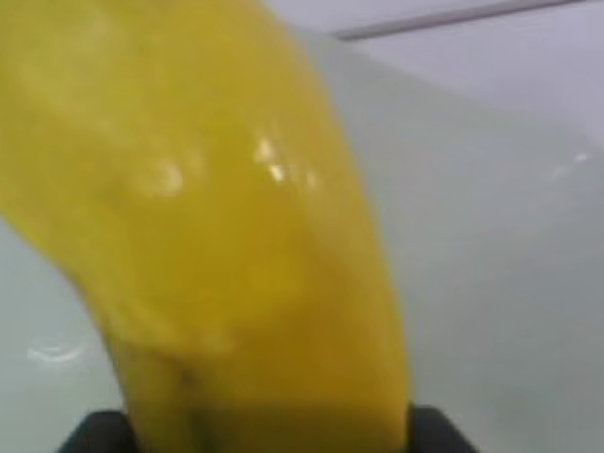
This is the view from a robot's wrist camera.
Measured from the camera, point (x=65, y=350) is 18.4 cm away.
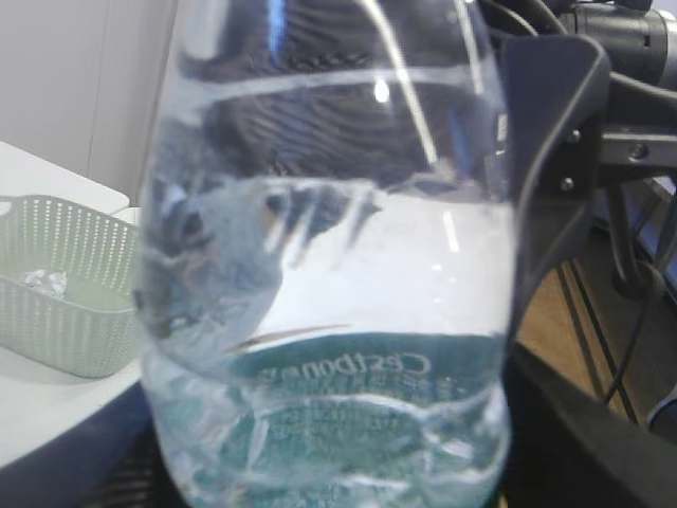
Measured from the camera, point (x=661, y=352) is 261.2 cm away.
